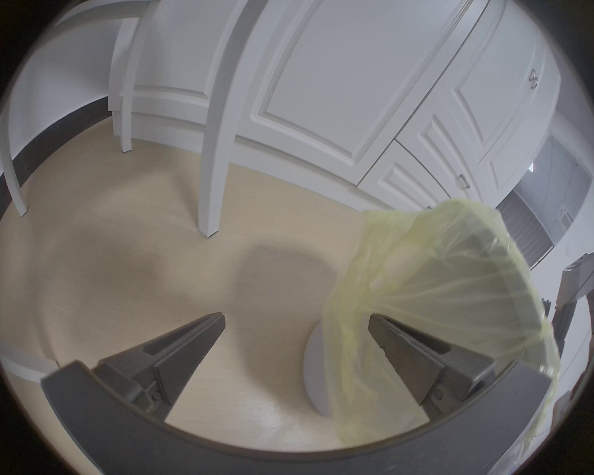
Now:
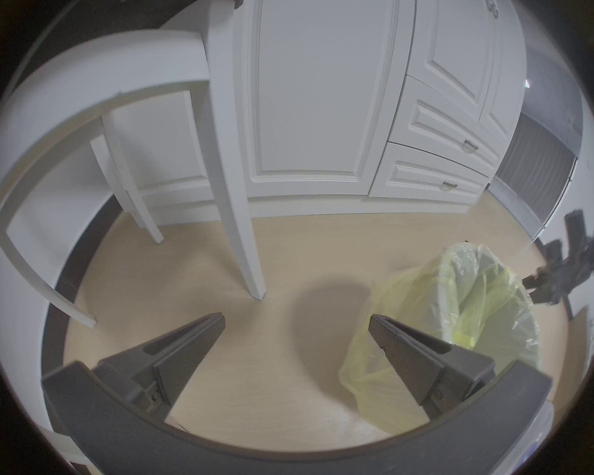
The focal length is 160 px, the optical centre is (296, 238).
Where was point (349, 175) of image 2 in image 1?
[346, 156]
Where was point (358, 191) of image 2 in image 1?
[349, 177]
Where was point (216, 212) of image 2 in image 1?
[199, 141]
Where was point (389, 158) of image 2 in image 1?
[390, 156]
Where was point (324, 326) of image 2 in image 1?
[274, 291]
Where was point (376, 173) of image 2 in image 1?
[372, 167]
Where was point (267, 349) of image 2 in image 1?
[193, 297]
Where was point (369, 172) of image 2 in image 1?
[366, 161]
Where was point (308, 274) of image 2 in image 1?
[273, 232]
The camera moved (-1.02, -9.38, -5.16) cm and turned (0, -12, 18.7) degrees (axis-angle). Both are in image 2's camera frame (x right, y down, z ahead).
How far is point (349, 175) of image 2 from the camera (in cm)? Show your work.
Same point in image 1: (346, 156)
Lens distortion: too large to triangulate
Estimated depth ≈ 42.4 cm
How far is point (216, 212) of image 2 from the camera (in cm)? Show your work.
Same point in image 1: (199, 141)
Lens distortion: too large to triangulate
Estimated depth ≈ 45.2 cm
